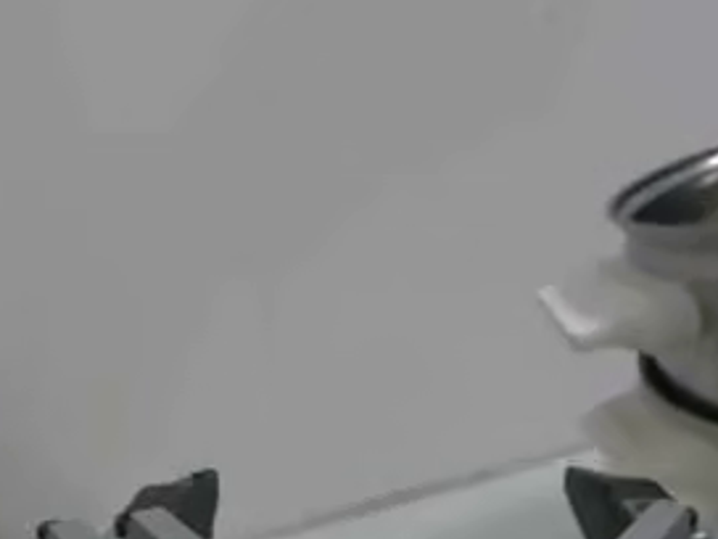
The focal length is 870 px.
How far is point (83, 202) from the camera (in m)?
0.632
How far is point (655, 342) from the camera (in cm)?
31.3
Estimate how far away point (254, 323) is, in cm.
65.0
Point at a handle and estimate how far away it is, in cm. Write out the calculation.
Location: (613, 307)
Edges: (560, 331), (678, 287)
Apparent size = sqrt((678 - 560)^2 + (331 - 287)^2) = 126 px
Real size ≈ 4.5 cm
Distance from the camera = focal length * real size / apparent size = 870 * 4.5 / 126 = 31.1 cm
